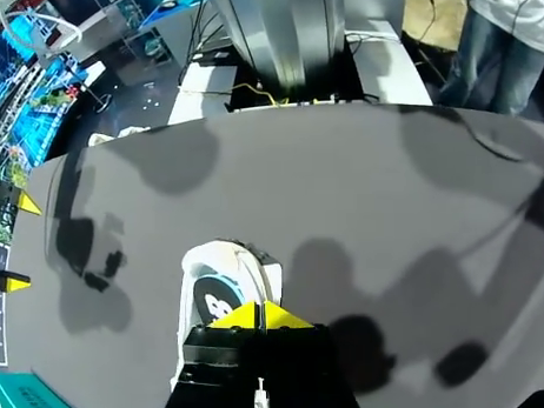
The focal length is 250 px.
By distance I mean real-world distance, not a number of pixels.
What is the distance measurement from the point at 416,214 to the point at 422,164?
78 mm

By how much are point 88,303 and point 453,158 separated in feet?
2.122

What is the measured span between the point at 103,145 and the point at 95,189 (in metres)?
0.119

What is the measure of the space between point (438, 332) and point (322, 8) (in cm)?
69.5

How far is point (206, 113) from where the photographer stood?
2.370 feet

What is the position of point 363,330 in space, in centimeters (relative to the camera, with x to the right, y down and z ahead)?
(10.5, 14.5, 24.6)

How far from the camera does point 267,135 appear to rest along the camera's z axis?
37.1 cm

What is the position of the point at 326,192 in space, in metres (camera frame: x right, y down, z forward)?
(0.071, -0.015, 0.318)

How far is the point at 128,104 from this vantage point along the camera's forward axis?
180.2 centimetres

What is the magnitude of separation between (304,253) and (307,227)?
33 mm

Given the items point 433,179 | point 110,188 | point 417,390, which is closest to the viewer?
point 417,390

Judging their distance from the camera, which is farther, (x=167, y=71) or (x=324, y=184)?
(x=167, y=71)

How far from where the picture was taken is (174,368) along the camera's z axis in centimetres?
26.8

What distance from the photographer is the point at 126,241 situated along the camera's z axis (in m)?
0.357

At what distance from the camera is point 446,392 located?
185 millimetres

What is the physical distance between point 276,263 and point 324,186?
11.8cm

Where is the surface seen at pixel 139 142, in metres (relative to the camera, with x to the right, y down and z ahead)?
(-0.261, -0.123, 0.434)

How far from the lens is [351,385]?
8.79 inches

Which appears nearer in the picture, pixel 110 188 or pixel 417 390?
pixel 417 390

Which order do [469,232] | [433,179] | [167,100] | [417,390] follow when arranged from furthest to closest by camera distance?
[167,100] > [433,179] > [469,232] > [417,390]

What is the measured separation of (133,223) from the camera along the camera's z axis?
0.366 metres

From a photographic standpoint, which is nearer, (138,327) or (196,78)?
(138,327)

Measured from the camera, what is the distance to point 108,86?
208.5 cm
